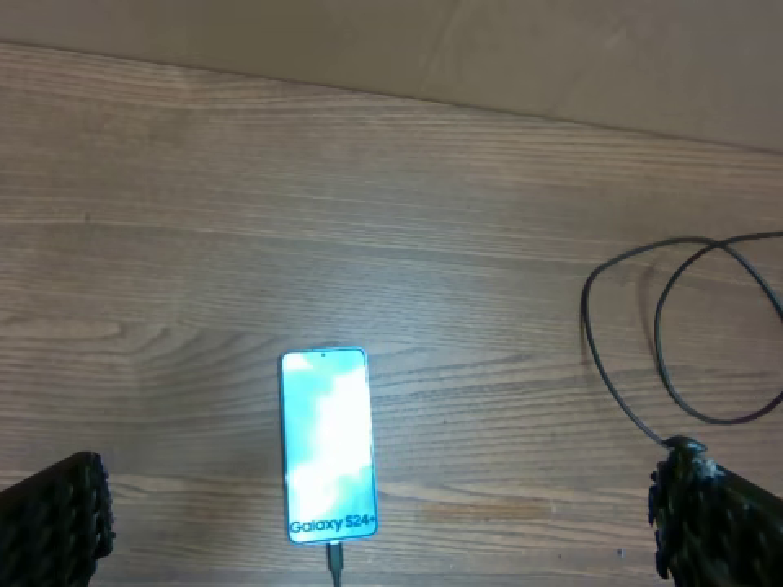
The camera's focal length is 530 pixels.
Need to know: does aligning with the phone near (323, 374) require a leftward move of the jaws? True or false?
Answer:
True
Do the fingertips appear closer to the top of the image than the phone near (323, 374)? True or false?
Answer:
False
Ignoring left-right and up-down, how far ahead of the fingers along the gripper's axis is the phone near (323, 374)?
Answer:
About 12.4 inches
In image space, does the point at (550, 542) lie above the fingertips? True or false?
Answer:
False
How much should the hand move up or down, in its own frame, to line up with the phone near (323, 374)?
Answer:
Down by 7.7 inches
